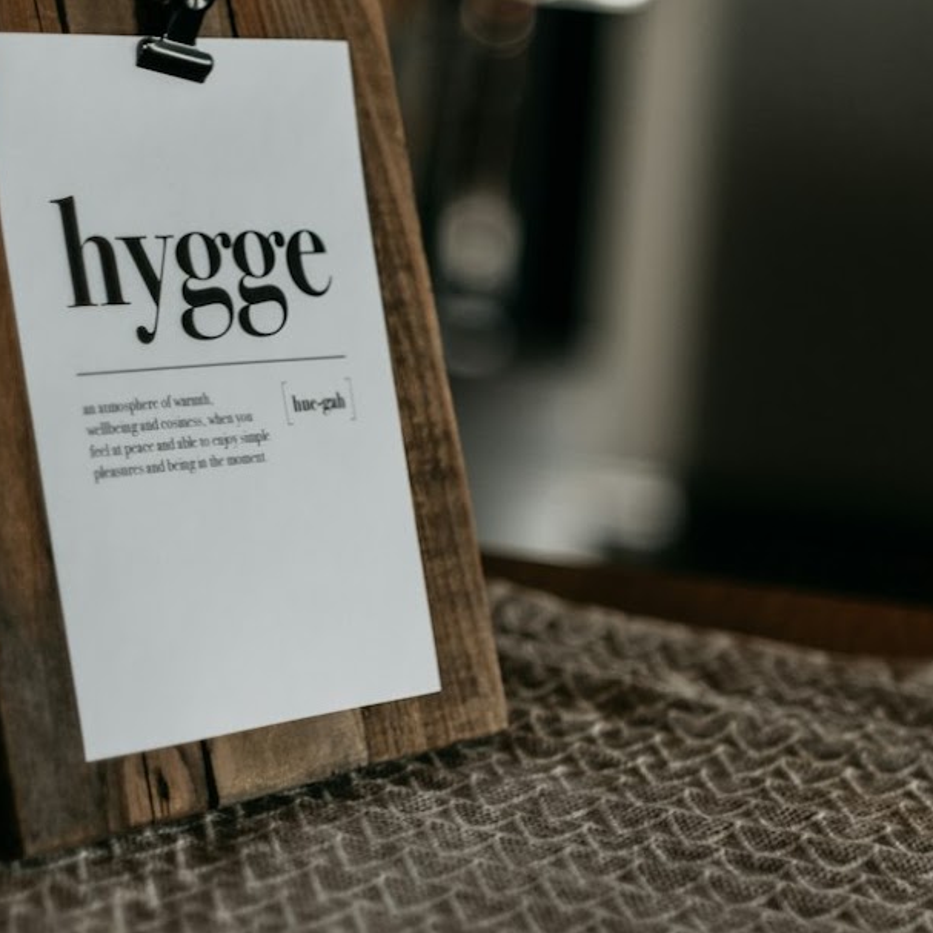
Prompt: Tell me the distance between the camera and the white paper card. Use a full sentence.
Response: The distance between the lens and the white paper card is 34.2 in.

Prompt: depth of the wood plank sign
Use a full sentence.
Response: The distance between the camera and the wood plank sign comes out to 33.8 in.

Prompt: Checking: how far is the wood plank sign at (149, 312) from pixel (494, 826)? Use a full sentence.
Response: The Euclidean distance from the wood plank sign at (149, 312) to pixel (494, 826) measures 5.7 in.

